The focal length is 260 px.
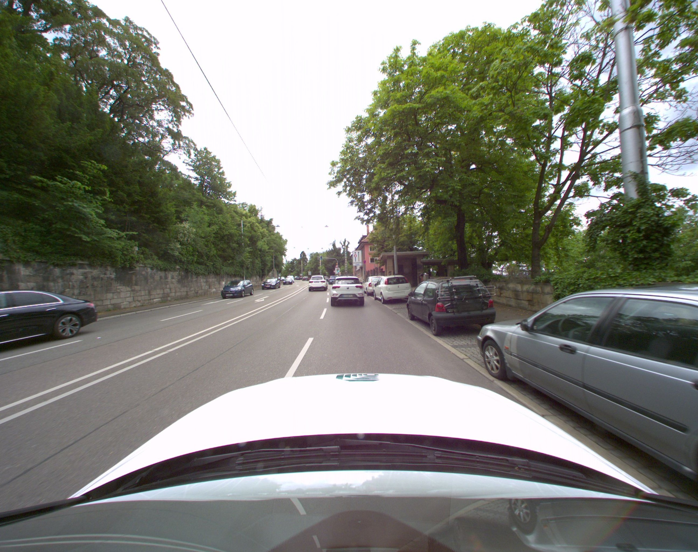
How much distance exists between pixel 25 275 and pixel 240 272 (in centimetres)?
2235

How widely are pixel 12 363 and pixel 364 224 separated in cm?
1158

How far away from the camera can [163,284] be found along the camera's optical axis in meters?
17.4

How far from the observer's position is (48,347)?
647 cm

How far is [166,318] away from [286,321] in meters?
5.82

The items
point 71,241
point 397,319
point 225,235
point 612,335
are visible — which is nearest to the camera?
point 612,335

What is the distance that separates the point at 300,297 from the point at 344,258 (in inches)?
2256

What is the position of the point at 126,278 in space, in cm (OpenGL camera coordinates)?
(-1249, -21, -1438)

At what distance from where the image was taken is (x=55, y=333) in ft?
23.8

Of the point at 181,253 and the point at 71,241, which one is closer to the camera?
the point at 71,241

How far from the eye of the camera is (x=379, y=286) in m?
15.0

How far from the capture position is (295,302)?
53.8 feet

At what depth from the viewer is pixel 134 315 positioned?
12.5m

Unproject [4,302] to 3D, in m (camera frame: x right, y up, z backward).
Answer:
(-9.52, -0.74, -7.12)

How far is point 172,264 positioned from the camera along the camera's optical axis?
18.3 metres

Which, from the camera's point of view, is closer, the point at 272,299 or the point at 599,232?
the point at 599,232

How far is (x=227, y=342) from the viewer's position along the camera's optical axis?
6355mm

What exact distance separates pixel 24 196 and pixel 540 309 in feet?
60.1

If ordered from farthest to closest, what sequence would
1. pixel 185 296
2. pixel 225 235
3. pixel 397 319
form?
pixel 225 235
pixel 185 296
pixel 397 319

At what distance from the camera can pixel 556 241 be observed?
35.4 feet

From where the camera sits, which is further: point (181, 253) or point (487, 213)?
point (181, 253)

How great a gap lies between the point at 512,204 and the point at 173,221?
2025 cm

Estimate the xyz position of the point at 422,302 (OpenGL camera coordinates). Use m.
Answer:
(1.99, -0.80, -7.62)
